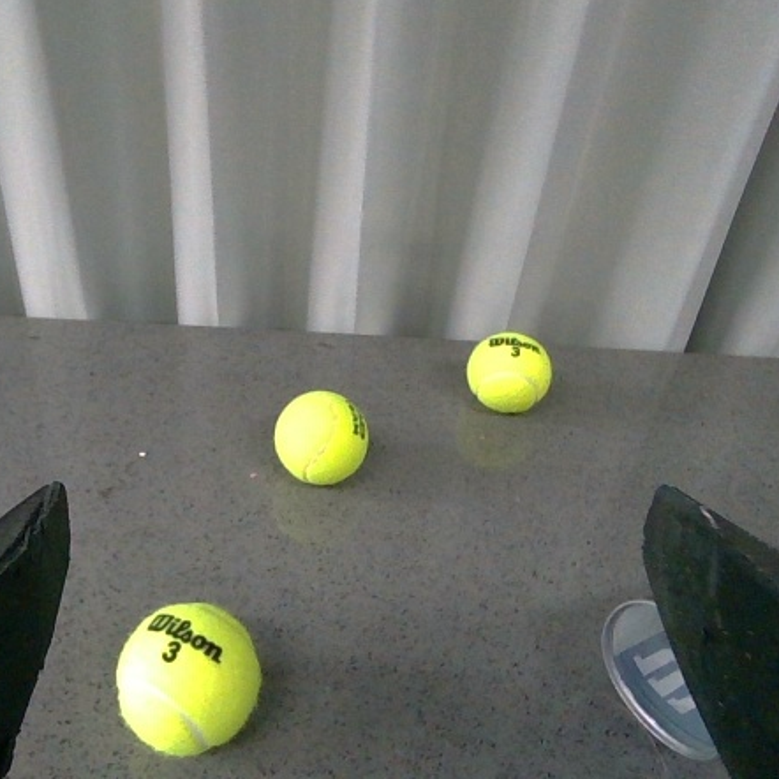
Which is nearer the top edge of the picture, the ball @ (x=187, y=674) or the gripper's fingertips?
the gripper's fingertips
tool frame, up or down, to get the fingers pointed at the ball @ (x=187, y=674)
down
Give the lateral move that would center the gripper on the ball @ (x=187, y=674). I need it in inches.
2.1 inches left
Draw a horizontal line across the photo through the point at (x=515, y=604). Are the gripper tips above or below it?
above
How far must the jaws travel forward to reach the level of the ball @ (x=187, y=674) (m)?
0.122 meters
